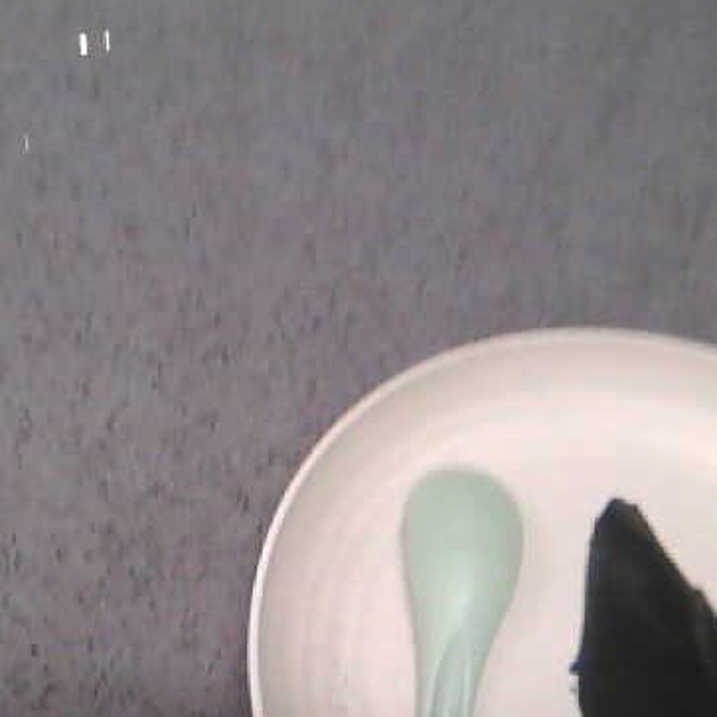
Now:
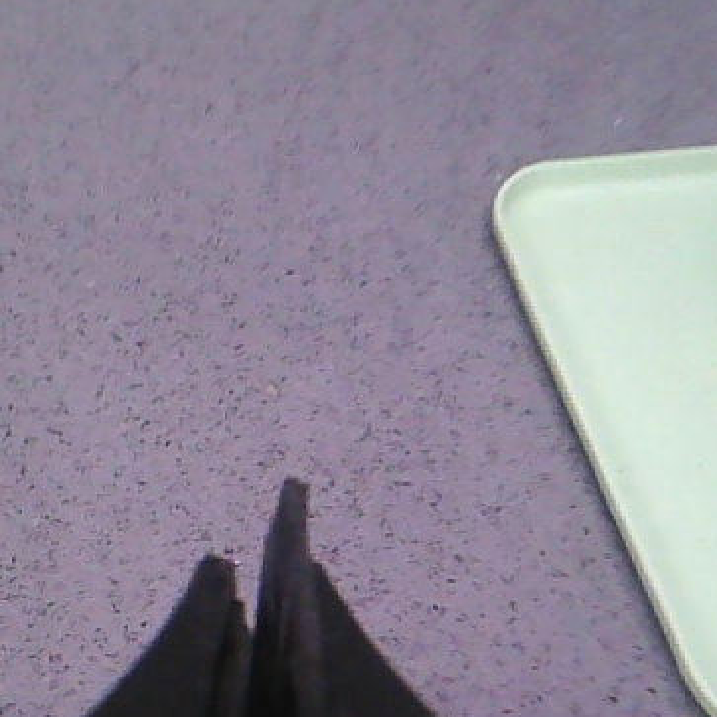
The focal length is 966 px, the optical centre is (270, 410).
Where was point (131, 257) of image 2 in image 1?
[461, 157]
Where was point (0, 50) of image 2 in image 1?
out of view
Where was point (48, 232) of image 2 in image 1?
[381, 119]
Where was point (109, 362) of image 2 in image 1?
[434, 253]
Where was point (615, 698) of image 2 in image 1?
out of view
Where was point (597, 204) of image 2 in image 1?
out of view
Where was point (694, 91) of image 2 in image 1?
out of view
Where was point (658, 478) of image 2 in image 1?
out of view
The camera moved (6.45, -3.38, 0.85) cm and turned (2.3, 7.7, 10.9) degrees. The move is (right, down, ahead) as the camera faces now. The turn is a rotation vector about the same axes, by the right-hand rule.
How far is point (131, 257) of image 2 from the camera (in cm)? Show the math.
Match in image 1: (461, 157)
Lens distortion: small
With the camera's turn undone = (461, 157) rotated by (-2.3, -7.7, -10.9) degrees = (282, 183)
Shift in x = 282 − 131 = 151 px
Pixels from centre = 282 − 270 = 12 px
Depth = (focal length × move right − pixels from centre × move ahead) ÷ shift = (966 × 6.45 − 12 × 0.85) ÷ 151 = (6230.7 − 10.2) ÷ 151 = 6220.5 ÷ 151 = 41.2 cm
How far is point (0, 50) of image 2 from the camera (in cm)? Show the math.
Match in image 1: out of view, so can't triangulate
Depth ≈ 50.2 cm
